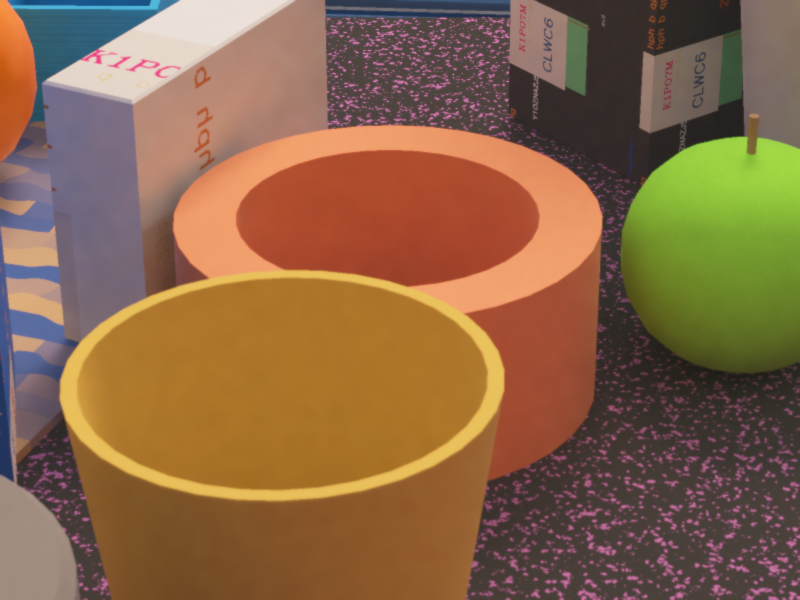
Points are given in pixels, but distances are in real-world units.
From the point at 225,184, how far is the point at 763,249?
5.42 inches

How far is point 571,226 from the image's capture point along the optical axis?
543 mm

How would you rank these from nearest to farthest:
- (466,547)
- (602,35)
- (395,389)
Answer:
(466,547)
(395,389)
(602,35)

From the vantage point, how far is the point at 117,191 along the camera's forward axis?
552mm

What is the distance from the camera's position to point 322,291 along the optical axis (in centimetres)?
43.5

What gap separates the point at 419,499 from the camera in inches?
14.87

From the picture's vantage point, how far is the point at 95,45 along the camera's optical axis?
2.279 feet

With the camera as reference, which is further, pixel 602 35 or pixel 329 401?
pixel 602 35

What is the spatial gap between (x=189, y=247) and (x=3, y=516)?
0.719ft

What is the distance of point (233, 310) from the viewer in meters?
0.43

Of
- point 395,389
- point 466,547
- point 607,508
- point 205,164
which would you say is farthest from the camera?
point 205,164

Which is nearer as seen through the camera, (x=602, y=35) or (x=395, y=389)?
(x=395, y=389)

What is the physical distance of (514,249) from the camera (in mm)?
575

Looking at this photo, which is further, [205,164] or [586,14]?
[586,14]

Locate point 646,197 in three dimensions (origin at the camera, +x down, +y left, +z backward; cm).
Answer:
(-2.6, -6.3, -55.9)

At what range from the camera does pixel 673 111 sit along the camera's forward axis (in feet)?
2.17

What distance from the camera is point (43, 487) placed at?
52.9cm

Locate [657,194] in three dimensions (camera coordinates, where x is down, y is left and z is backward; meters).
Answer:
(-0.027, -0.065, -0.556)

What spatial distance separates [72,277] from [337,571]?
0.22m

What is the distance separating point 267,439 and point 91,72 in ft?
0.48

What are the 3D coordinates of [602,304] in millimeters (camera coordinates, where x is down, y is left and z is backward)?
(1, -56, -607)

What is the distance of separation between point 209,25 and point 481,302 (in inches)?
4.84

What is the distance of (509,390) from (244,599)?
154 mm
